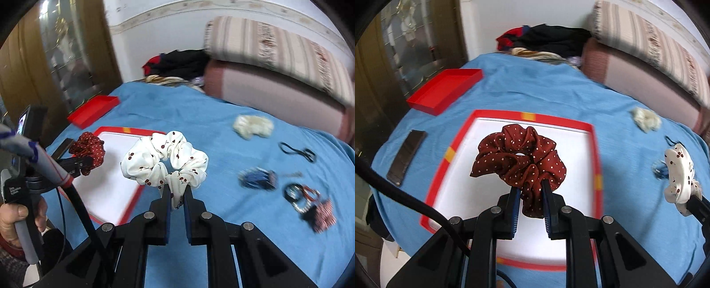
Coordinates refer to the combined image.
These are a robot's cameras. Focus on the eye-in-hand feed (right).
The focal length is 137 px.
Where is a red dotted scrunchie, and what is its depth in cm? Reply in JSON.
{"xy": [519, 158], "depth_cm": 11.1}
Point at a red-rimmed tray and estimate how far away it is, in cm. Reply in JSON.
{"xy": [596, 155], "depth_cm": 22.4}
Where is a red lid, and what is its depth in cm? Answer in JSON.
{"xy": [443, 91], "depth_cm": 39.3}
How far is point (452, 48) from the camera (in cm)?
65.6
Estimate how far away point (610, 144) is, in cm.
27.0
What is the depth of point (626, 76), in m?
0.402
